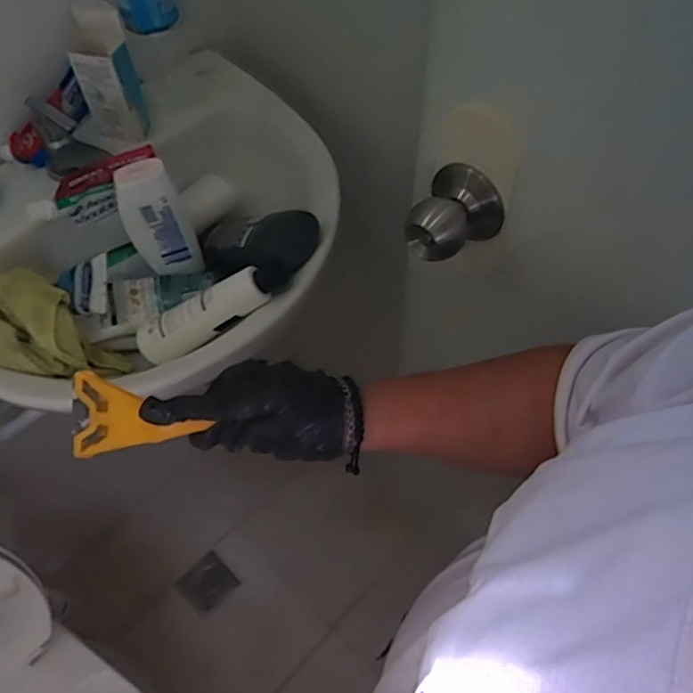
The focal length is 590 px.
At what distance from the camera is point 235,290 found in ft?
1.87

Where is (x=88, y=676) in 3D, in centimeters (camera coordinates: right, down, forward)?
(-35.7, 45.8, 81.3)

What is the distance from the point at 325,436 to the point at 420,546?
3.210ft

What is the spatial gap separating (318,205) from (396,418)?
346 mm

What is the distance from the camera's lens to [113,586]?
46.69 inches

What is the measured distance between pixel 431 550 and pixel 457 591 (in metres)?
0.94

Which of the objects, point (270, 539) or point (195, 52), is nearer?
point (195, 52)

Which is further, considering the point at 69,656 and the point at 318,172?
the point at 69,656

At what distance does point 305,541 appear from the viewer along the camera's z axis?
128.4 centimetres

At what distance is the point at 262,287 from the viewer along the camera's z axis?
1.861ft

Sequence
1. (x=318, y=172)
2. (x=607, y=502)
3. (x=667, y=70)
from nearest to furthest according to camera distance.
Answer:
(x=607, y=502) < (x=667, y=70) < (x=318, y=172)

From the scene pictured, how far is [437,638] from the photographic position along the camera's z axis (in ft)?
0.95

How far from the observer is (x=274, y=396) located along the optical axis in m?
0.41

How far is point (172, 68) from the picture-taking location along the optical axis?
711 millimetres

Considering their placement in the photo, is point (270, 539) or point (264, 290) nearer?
point (264, 290)

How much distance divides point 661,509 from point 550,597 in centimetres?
5.7

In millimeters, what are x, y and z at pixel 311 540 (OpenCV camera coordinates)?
(-77, 425, 1287)

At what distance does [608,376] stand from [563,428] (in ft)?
0.20

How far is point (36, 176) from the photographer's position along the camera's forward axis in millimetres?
672

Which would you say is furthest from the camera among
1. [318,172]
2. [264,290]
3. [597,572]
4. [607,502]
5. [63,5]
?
[63,5]

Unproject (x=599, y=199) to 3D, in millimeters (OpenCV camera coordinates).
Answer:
(255, -148, 591)

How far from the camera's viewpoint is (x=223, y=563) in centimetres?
125.3

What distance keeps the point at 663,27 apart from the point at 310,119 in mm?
397
